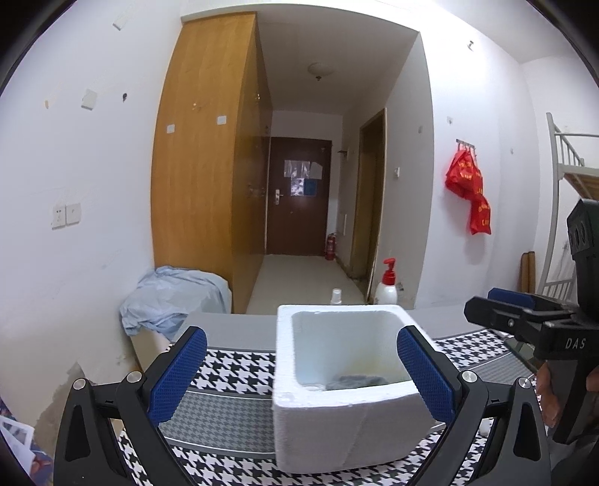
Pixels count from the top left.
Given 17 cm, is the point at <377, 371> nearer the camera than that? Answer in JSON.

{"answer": false}

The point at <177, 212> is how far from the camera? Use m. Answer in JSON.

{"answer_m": 1.31}

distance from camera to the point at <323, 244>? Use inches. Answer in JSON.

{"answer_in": 159}

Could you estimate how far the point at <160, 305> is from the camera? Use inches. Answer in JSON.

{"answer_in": 40}

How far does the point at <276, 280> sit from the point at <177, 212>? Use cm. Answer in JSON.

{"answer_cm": 170}

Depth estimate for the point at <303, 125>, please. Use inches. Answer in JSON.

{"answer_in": 136}

